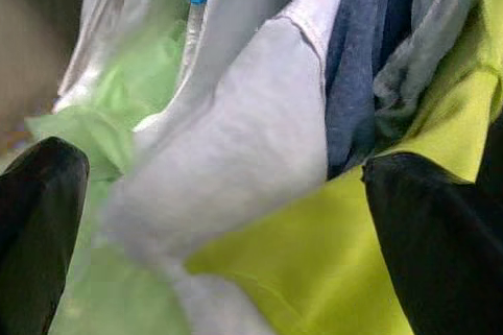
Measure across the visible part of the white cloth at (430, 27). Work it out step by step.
Real span ≈ 2.1 cm
Edge pixels: (412, 18), (455, 39)
Apparent span = √((455 - 412)² + (39 - 18)²) = 48 px
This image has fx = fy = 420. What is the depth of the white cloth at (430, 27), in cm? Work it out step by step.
Distance = focal length · real span / apparent span = 420 · 2.1 / 48 = 18.4 cm
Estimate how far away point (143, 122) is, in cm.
26.4
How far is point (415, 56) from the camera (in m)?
0.19
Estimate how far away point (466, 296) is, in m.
0.07
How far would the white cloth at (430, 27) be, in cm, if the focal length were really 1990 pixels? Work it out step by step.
Distance = focal length · real span / apparent span = 1990 · 2.1 / 48 = 87.1 cm
